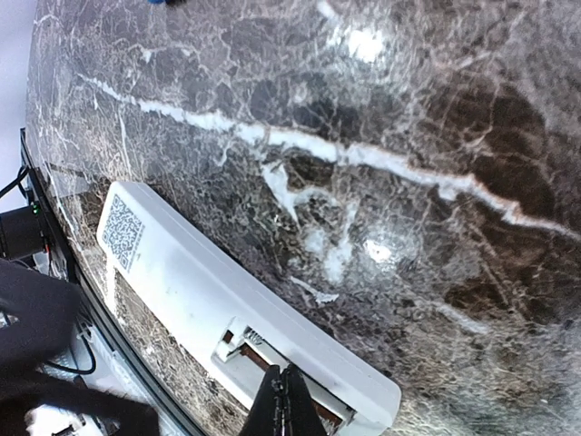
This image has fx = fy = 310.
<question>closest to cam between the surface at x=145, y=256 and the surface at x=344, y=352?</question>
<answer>The surface at x=344, y=352</answer>
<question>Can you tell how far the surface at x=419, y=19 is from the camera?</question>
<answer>Approx. 6.0 cm</answer>
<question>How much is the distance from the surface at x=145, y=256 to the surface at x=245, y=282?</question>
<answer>Approx. 4.5 cm</answer>
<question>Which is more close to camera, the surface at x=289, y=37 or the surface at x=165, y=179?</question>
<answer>The surface at x=289, y=37</answer>
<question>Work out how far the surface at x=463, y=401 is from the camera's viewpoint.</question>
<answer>Approx. 7.6 cm</answer>
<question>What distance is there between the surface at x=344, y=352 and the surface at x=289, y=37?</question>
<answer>Approx. 9.9 cm</answer>
